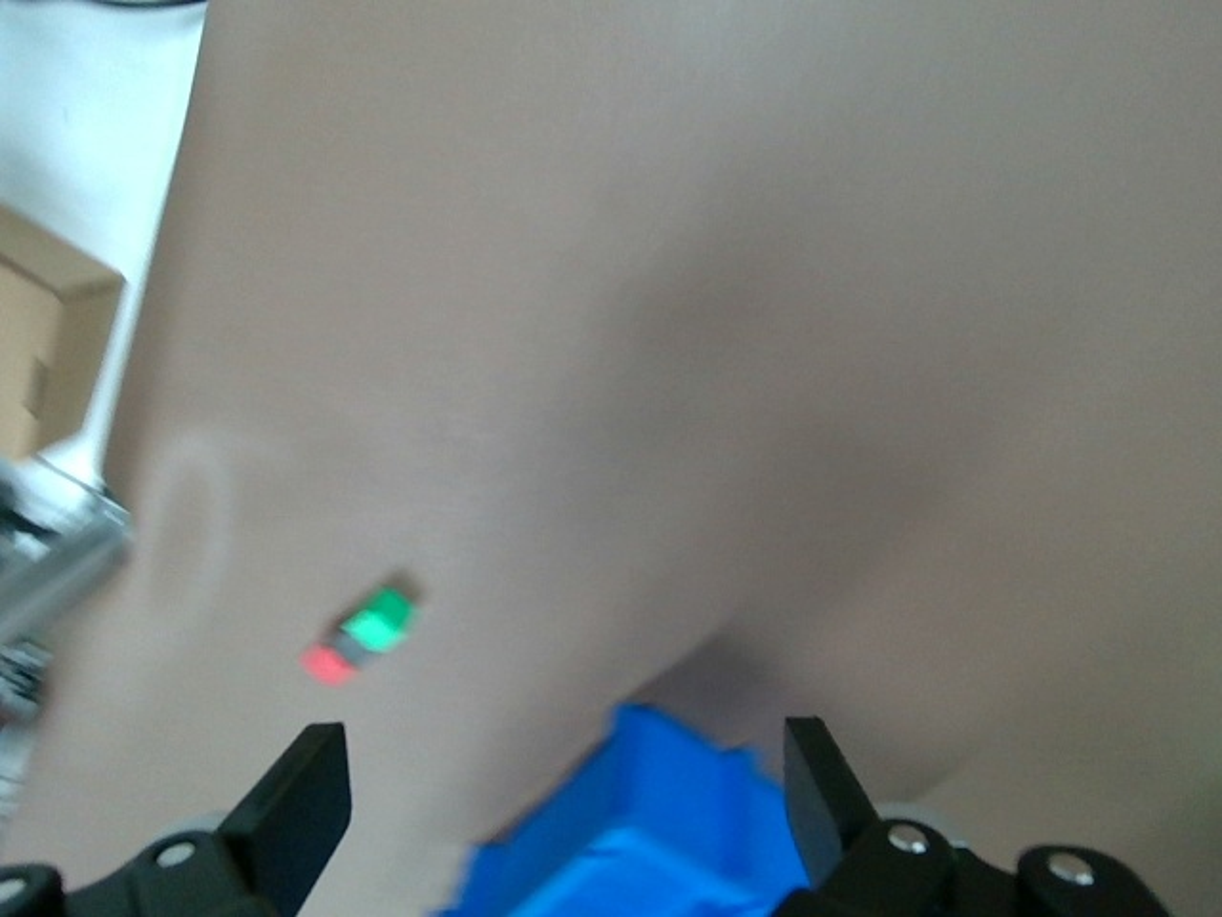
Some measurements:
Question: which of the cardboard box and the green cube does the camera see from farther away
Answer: The green cube is deeper.

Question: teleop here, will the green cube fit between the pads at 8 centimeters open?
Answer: yes

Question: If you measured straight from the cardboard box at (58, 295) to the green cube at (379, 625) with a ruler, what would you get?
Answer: About 33.9 centimeters.

